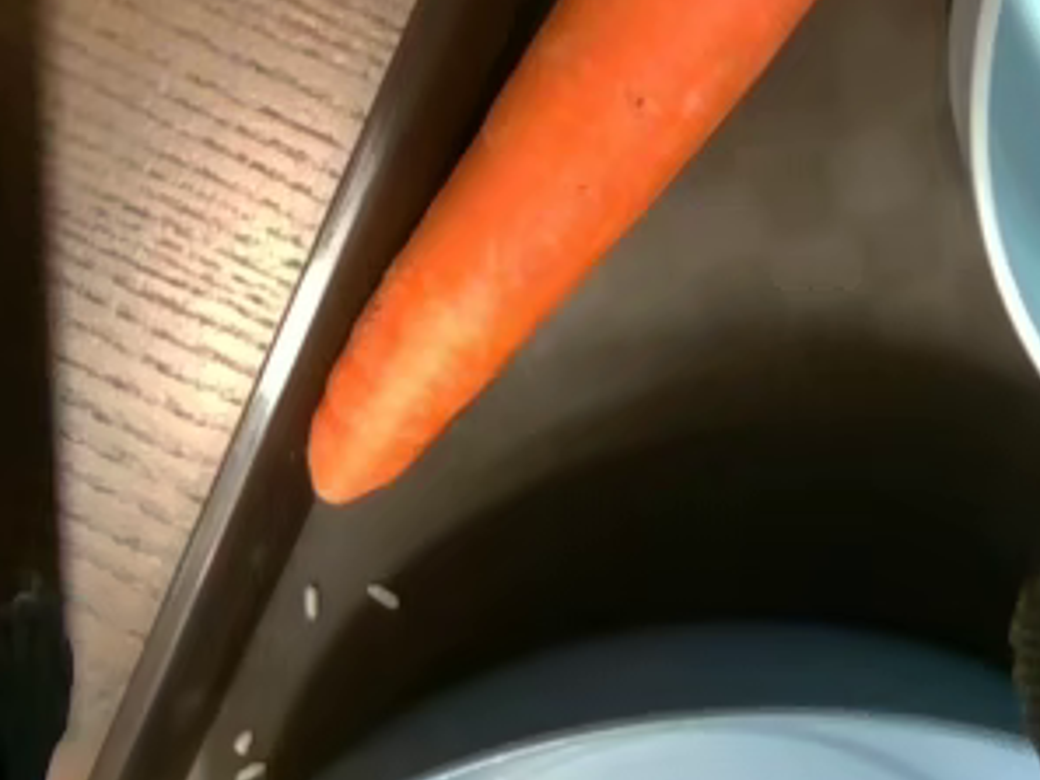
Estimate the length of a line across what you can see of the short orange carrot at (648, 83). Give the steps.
Real size ≈ 2.5 cm
Endpoints: (550, 18), (716, 128)
Size in pixels = √((716 - 550)² + (128 - 18)²) = 199 px
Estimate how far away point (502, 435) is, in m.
0.184
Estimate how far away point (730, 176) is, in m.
0.171
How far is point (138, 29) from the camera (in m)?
0.168
